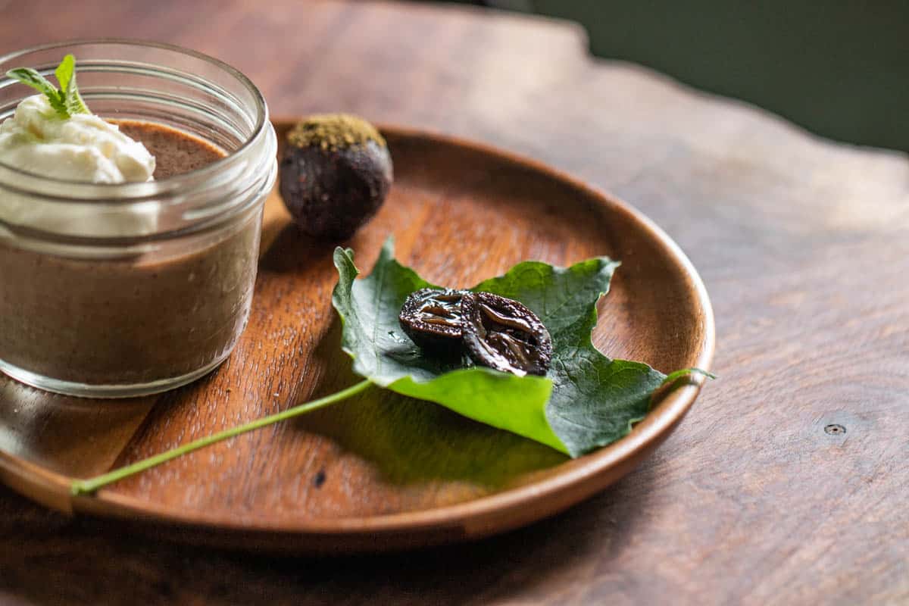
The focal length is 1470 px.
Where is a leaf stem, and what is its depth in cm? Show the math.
Location: (209, 440)
Endpoints: (70, 491), (370, 382)
Size in the image = sqrt((370 - 70)**2 + (491 - 382)**2) = 319 px
Physical size ~ 7.1 cm
Distance = focal length * physical size / size in the image = 1470 * 7.1 / 319 = 32.7 cm
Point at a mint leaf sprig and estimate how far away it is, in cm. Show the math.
Location: (54, 94)
Endpoints: (17, 67), (91, 112)
Size in the image = sqrt((91 - 17)**2 + (112 - 67)**2) = 87 px
Physical size ~ 2.0 cm
Distance = focal length * physical size / size in the image = 1470 * 2.0 / 87 = 33.8 cm
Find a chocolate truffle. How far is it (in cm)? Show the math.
Location: (335, 174)
Endpoints: (324, 239), (344, 114)
Size in the image = sqrt((344 - 324)**2 + (239 - 114)**2) = 127 px
Physical size ~ 3.6 cm
Distance = focal length * physical size / size in the image = 1470 * 3.6 / 127 = 41.7 cm
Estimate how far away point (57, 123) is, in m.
0.341
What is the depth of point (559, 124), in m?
0.532
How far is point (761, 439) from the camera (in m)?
0.366
